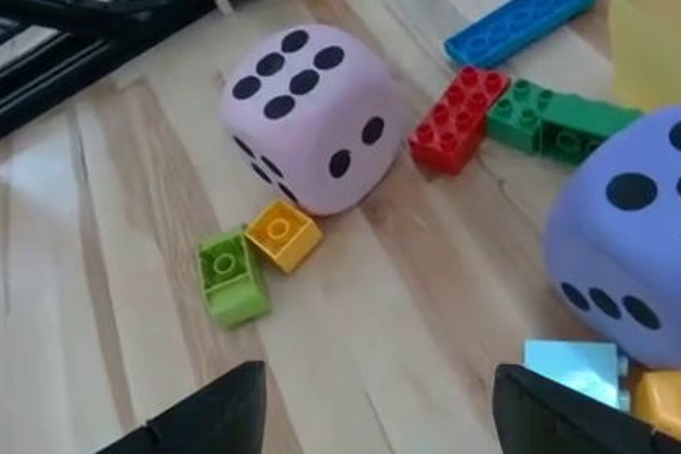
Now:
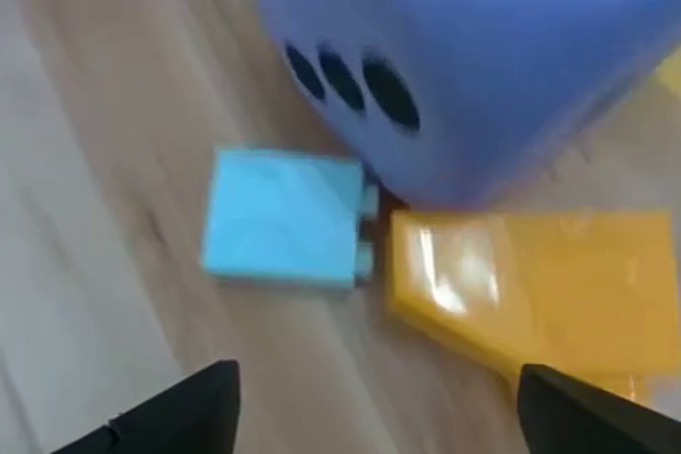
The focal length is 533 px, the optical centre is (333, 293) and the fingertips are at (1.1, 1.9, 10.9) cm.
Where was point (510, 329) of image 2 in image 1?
out of view
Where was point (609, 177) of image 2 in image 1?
out of view
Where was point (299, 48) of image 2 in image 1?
[575, 286]
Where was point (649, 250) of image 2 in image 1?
out of view
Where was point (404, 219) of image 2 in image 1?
[653, 377]
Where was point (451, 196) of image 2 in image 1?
[680, 361]
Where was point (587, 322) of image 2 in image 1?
out of view
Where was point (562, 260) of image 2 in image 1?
out of view
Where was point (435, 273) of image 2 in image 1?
[678, 409]
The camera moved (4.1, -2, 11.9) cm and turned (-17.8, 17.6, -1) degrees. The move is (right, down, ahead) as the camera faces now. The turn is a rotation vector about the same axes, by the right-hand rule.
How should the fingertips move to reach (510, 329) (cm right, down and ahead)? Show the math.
Match in image 1: out of view, so can't triangulate
Estimated depth ≈ 11.6 cm
Right of the camera = (x - centre x) × depth / focal length = (510 - 333) × 11.6 / 533 = 3.9 cm
Down from the camera = (y - centre y) × depth / focal length = (329 - 293) × 11.6 / 533 = 0.8 cm
Offset = (right, down, depth) - fingertips = (3.9, 0.8, 11.6) - (1.1, 1.9, 10.9) = (2.8, -1.1, 0.7) cm
Between the fingers? maybe
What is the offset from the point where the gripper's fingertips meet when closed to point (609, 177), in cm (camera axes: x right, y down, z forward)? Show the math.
Match in image 1: out of view, so can't triangulate
Estimated depth ≈ 15.3 cm
Right of the camera = (x - centre x) × depth / focal length = (609 - 333) × 15.3 / 533 = 7.9 cm
Down from the camera = (y - centre y) × depth / focal length = (177 - 293) × 15.3 / 533 = -3.3 cm
Offset = (right, down, depth) - fingertips = (7.9, -3.3, 15.3) - (1.1, 1.9, 10.9) = (6.8, -5.2, 4.4) cm
Between the fingers? no
